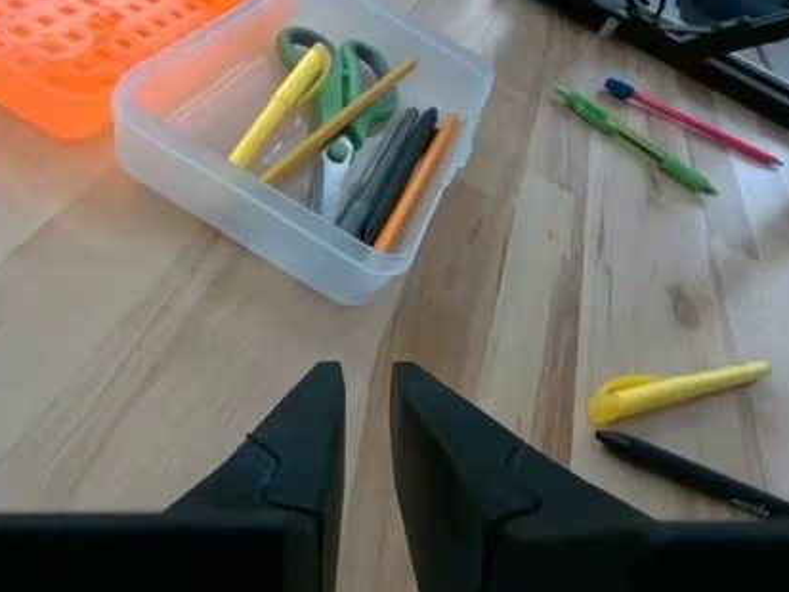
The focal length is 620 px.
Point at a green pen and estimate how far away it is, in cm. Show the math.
Location: (587, 109)
Opposite edges: (556, 89), (713, 194)
Apparent span = sqrt((713 - 556)^2 + (194 - 89)^2) = 189 px
Actual span ≈ 14.0 cm
Distance from the camera = focal length * actual span / apparent span = 620 * 14.0 / 189 = 45.9 cm
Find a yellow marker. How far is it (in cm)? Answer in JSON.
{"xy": [639, 394], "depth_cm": 27.0}
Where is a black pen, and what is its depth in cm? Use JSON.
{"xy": [629, 447], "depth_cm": 25.3}
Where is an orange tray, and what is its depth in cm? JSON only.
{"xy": [35, 16], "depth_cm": 30.4}
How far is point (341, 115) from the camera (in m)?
0.310
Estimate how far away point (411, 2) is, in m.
0.506
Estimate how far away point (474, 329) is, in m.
0.275
